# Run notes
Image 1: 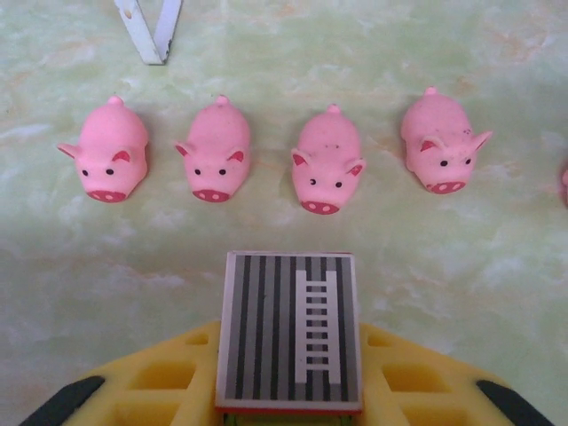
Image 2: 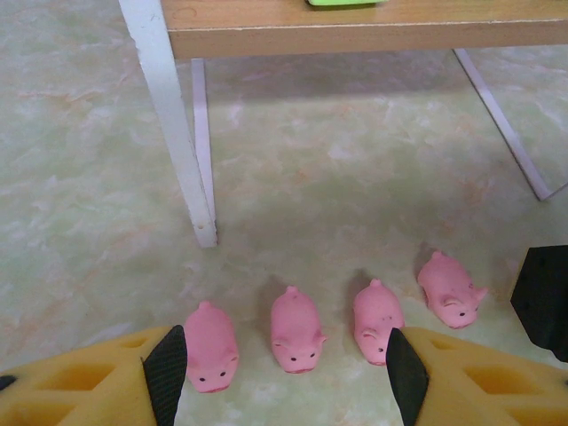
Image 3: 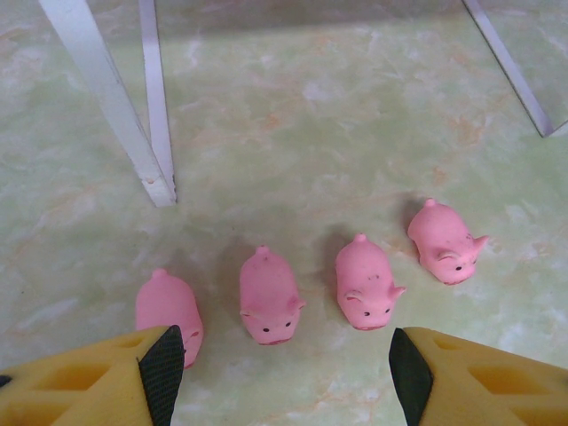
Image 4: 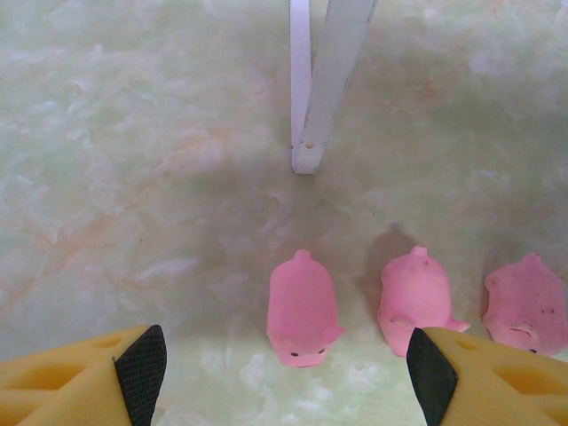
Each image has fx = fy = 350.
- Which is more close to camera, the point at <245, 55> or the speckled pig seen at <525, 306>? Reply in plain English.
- The speckled pig seen at <525, 306> is closer.
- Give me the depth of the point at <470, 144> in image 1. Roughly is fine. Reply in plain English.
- The depth is 6 inches.
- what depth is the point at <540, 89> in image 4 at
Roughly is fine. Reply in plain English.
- Maybe 8 inches.
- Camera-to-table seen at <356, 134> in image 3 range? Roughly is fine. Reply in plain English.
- It's 10 inches away.
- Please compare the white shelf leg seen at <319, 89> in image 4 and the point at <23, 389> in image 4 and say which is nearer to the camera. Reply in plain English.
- Pretty sure it's the point at <23, 389> in image 4.
